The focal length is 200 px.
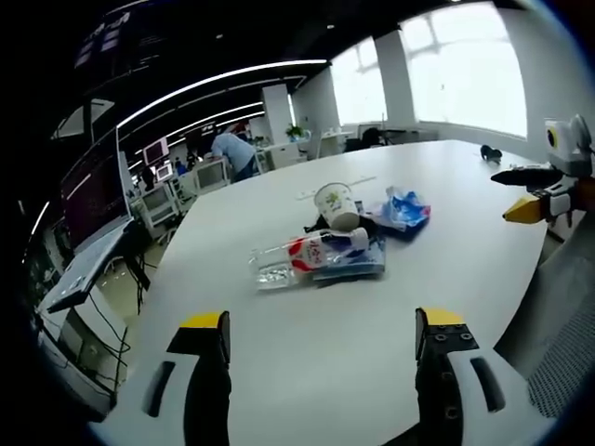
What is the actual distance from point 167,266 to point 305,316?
39.7 centimetres

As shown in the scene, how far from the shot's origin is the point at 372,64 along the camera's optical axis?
8.276 feet

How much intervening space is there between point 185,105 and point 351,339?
5.85 meters

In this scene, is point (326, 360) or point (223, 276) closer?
point (326, 360)

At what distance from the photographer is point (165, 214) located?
7.203 ft

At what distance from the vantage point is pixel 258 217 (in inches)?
20.61

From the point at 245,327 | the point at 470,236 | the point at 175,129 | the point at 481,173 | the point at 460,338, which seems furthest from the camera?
the point at 175,129

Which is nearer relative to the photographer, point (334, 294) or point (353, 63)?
point (334, 294)

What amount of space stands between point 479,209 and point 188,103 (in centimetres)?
583.6

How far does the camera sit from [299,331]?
0.21 m

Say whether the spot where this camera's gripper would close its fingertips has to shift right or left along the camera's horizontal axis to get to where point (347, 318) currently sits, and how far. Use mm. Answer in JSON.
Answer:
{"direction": "right", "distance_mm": 38}

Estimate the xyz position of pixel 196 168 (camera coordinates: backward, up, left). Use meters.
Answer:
(-2.052, 0.758, 1.521)

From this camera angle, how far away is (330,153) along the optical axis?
10.687 ft

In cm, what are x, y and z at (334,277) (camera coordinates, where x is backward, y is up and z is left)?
(-28.1, -7.1, -2.4)

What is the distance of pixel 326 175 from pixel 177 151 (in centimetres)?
577.4

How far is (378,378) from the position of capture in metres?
0.14

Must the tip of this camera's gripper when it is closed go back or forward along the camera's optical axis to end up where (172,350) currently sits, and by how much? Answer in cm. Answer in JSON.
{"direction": "back", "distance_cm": 6.8}

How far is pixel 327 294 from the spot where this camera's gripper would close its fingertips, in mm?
138

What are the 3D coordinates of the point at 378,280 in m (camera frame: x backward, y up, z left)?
(-0.260, -0.072, -0.086)

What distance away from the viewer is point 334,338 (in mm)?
195

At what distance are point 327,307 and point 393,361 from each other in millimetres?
110

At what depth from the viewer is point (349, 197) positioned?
0.35 meters

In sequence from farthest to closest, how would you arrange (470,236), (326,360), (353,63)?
(353,63)
(470,236)
(326,360)

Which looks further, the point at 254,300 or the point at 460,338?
the point at 254,300

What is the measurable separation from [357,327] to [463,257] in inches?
8.12

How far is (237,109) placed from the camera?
484.3cm

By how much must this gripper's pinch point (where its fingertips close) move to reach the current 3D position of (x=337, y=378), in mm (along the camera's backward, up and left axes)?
(-27, -96, -23)
